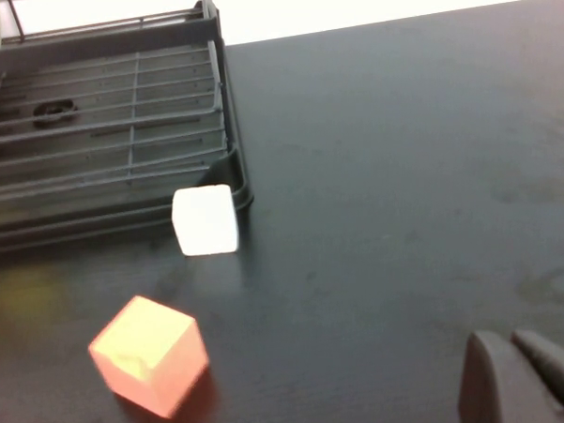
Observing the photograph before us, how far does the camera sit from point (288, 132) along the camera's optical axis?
470 millimetres

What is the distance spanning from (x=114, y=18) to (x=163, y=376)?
45.8 centimetres

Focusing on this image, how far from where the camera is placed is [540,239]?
358mm

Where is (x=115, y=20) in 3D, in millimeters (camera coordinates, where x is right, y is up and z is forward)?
(-176, 203, 612)

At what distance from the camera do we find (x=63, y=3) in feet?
1.946

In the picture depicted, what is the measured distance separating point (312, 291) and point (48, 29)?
0.446 m

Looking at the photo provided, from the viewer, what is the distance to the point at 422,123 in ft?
1.531

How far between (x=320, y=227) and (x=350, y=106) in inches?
6.14

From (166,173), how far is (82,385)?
16.8 centimetres

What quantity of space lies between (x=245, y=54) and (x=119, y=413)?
39.7 cm

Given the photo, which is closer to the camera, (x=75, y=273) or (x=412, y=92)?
(x=75, y=273)

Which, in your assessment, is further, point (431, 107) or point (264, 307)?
point (431, 107)

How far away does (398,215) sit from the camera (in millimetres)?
384

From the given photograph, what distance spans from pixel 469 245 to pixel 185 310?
0.180m

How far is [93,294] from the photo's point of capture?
0.350 metres

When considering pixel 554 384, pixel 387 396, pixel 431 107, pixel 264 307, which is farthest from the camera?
pixel 431 107

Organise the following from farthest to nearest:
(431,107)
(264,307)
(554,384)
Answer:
(431,107) > (264,307) > (554,384)

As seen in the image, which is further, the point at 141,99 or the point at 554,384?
the point at 141,99

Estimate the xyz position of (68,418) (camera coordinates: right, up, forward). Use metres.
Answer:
(-0.108, -0.105, 0.288)

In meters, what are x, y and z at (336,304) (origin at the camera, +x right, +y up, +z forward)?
(0.032, -0.054, 0.330)

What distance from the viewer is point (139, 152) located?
448mm

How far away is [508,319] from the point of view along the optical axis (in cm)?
31.3

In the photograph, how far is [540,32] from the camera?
57.9cm
